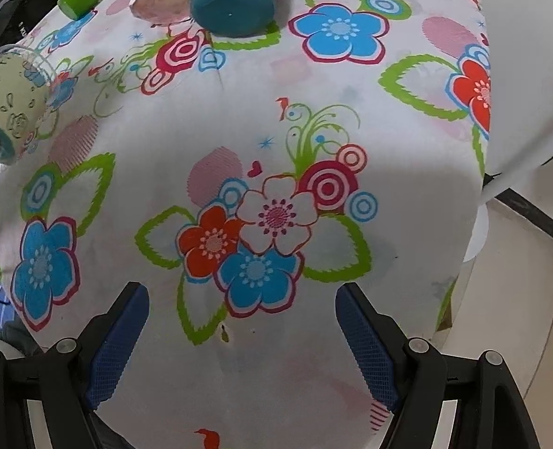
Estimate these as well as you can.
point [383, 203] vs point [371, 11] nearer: point [383, 203]
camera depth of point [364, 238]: 142 mm
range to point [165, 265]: 150 mm
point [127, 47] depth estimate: 214 mm
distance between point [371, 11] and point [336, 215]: 189 mm
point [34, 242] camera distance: 167 mm
